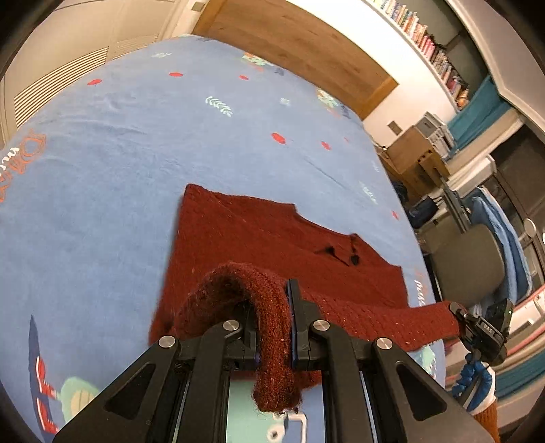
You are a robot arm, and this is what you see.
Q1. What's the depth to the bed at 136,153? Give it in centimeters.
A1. Around 27.5 cm

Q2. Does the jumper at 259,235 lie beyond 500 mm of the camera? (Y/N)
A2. N

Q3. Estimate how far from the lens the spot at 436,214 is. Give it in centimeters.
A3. Around 152.1 cm

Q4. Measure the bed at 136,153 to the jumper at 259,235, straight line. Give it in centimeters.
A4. Around 24.4 cm

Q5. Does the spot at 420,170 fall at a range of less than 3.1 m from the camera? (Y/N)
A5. Y

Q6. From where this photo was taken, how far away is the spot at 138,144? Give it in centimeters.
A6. Around 28.4 cm

